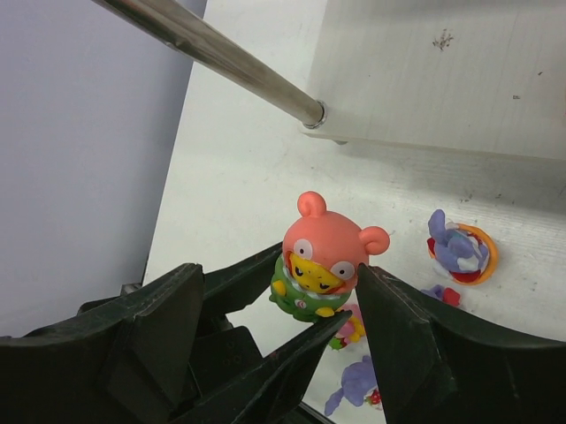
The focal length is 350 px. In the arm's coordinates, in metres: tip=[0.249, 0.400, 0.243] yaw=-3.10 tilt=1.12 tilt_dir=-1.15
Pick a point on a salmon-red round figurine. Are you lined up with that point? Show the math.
Salmon-red round figurine: at (325, 245)
Where the gripper would land, going straight down: (424, 253)
Offset right in the image ≈ 0.015 m, after correcting for the viewing angle (in raw pixels, the point is left of the landing spot)
Offset up in the image ≈ 0.004 m
Image right, in the arm's axes = (cos(yaw), sin(yaw)) = (cos(-3.10), sin(-3.10)) = (-0.999, -0.042)
Image up, in the arm's axes = (-sin(yaw), cos(yaw)) = (0.042, -0.999)
Move = offset right * image right + offset up * image up = 0.015 * (-0.999, -0.042) + 0.004 * (0.042, -0.999) = (-0.015, -0.005) m
Goal = tip + move = (0.249, 0.400) + (-0.015, -0.005) = (0.234, 0.395) m
Length of the move = sqrt((-0.015)^2 + (-0.005)^2) = 0.016 m
Lined up (within 0.02 m)? 0.016 < 0.02, so yes
